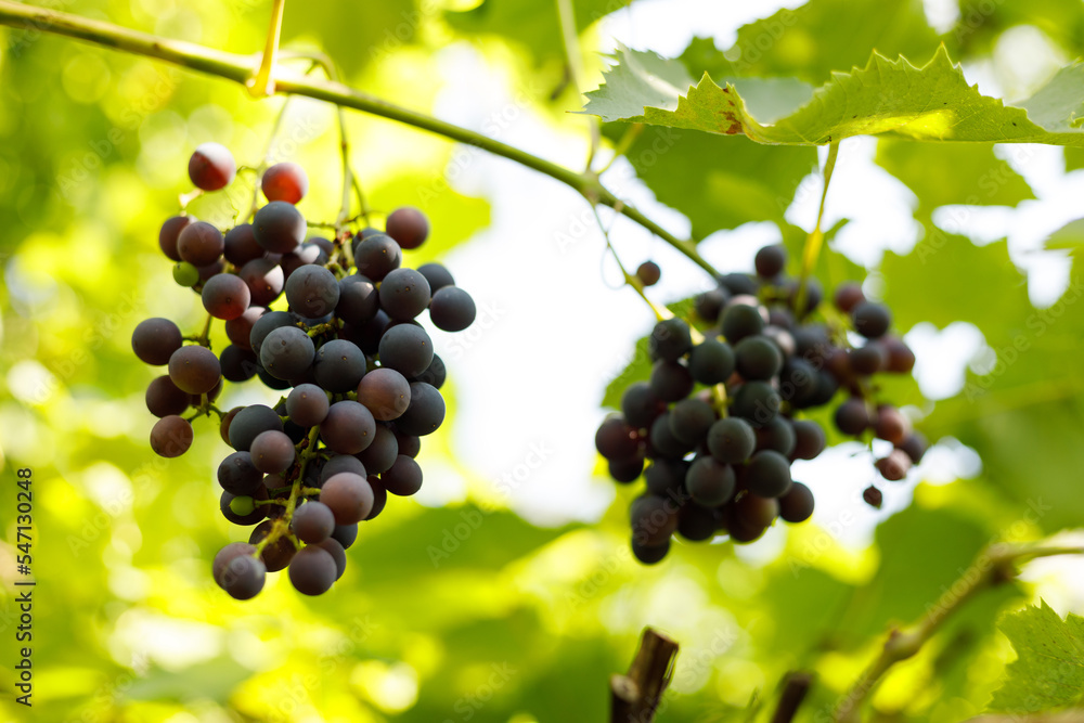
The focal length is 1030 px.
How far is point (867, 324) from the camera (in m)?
0.505
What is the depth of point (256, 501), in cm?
34.3
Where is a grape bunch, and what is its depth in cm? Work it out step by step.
Pixel: (314, 368)
Opposite edges: (288, 163), (311, 592)
Span in pixels = sqrt((311 - 288)^2 + (592 - 163)^2) = 430 px
True span: about 14.5 cm
Distance from the camera = focal length * true span / span in pixels = 1030 * 14.5 / 430 = 34.7 cm
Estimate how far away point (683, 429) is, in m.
0.426
